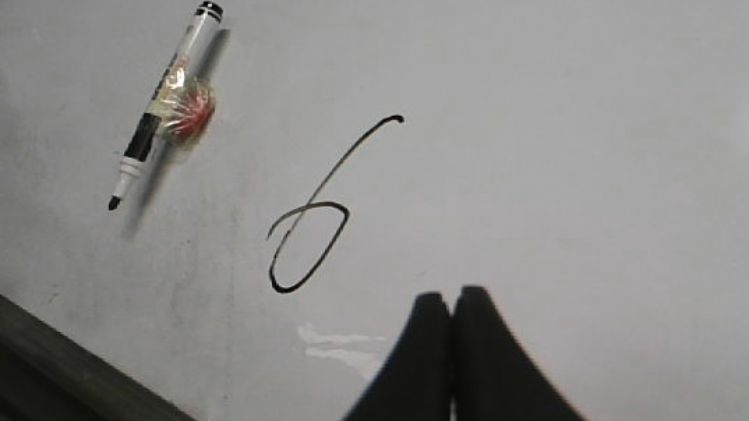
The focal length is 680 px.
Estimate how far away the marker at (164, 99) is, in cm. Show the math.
Physical span ~ 14.1 cm
Edge pixels: (108, 207), (214, 5)
Span in the image = sqrt((214 - 108)**2 + (207 - 5)**2) = 228 px
Depth = focal length * physical span / span in the image = 680 * 14.1 / 228 = 42.1 cm
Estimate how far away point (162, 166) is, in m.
0.43
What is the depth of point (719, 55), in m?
0.28
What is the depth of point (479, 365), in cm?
8.8
